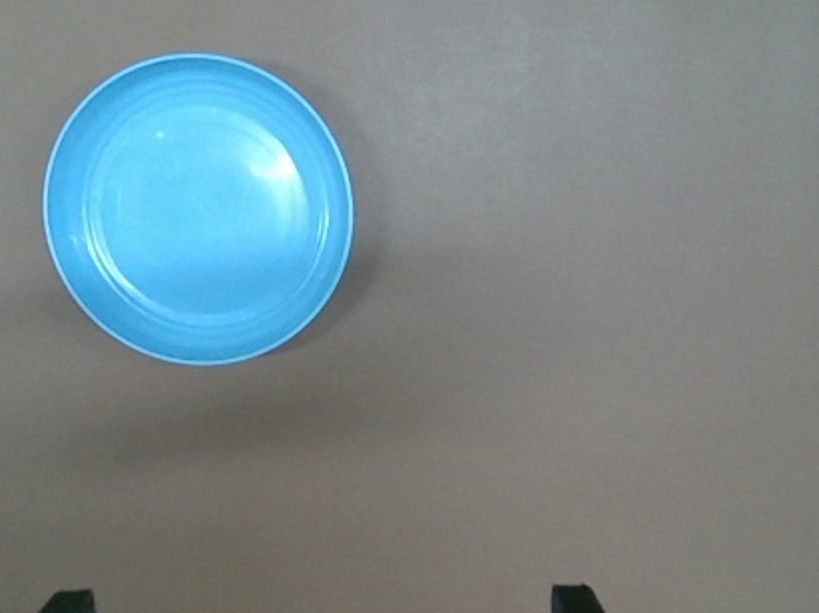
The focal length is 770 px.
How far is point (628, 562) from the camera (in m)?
0.556
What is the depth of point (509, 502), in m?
0.548
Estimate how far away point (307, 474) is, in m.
0.544
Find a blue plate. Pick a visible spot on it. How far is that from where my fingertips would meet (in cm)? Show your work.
Where the fingertips would meet: pixel (326, 598), depth ~ 16.4 cm
Blue plate: pixel (202, 209), depth ~ 50.9 cm
Forward = object depth - fingertip depth = 50.9 - 16.4 = 34.5 cm
Right of the fingertips ~ -10.4 cm
Down from the fingertips ~ -13.1 cm
Straight-line distance = sqrt(forward**2 + right**2 + down**2) = sqrt(34.5**2 + (-10.4)**2 + (-13.1)**2) = 38.3 cm
